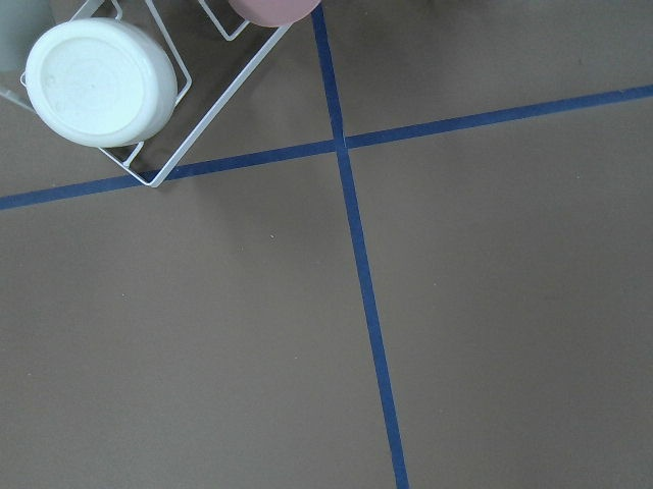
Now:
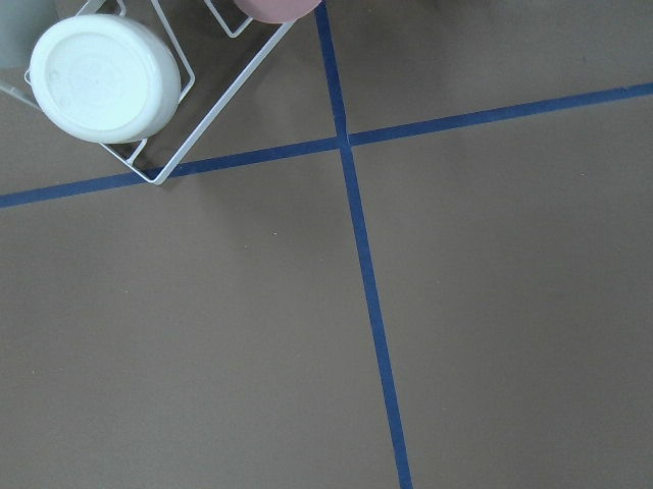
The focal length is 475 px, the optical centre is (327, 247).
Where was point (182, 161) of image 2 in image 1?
[178, 164]
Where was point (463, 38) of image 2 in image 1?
[459, 41]
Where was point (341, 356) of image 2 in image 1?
[338, 358]
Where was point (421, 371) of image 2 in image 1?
[418, 373]
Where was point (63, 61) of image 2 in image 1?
[59, 65]
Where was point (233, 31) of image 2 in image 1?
[229, 34]
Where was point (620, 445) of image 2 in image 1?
[617, 447]
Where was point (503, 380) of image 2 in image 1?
[500, 382]
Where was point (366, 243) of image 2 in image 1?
[363, 246]
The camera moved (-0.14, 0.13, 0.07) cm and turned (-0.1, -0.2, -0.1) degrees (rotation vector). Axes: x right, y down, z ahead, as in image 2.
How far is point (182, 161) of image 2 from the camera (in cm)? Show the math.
Match in image 1: (178, 164)
Lens distortion: small
With the camera's turn undone = (178, 164) rotated by (0.1, 0.2, 0.1) degrees = (180, 163)
Shift in x = 180 - 182 = -2 px, too small to triangulate
Depth by eye ≈ 37.8 cm
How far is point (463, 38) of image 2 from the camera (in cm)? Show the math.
Match in image 1: (459, 41)
Lens distortion: small
With the camera's turn undone = (459, 41) rotated by (0.1, 0.2, 0.1) degrees = (461, 40)
Shift in x = 461 - 463 = -2 px, too small to triangulate
Depth by eye ≈ 38.1 cm
